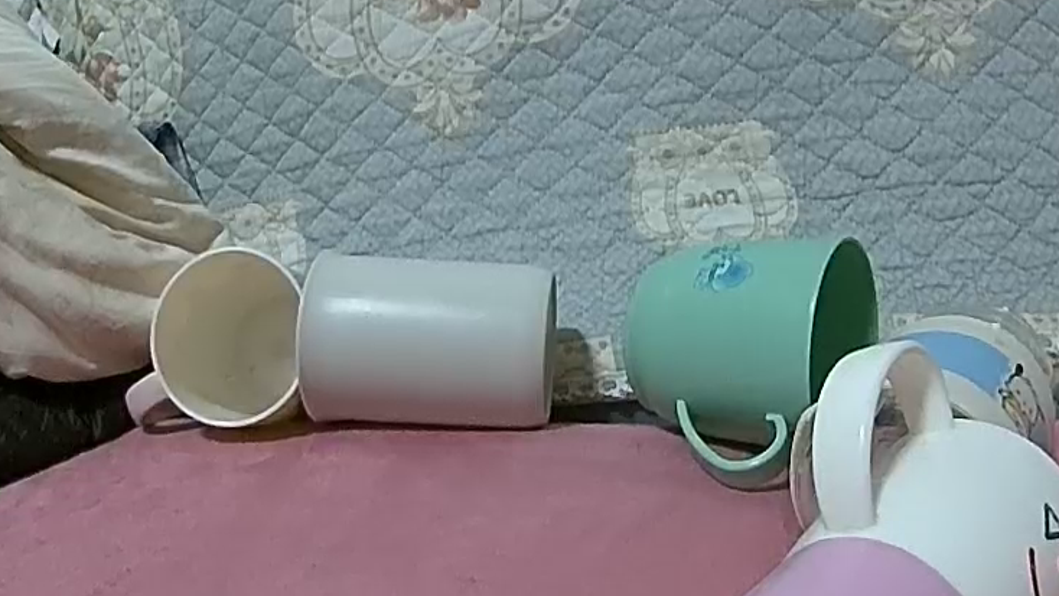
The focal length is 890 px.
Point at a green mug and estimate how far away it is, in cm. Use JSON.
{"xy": [735, 331], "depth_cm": 34.2}
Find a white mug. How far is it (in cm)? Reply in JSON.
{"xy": [221, 336], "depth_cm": 38.1}
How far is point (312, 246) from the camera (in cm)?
51.9
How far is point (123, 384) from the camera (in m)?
0.394
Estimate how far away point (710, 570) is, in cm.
28.8
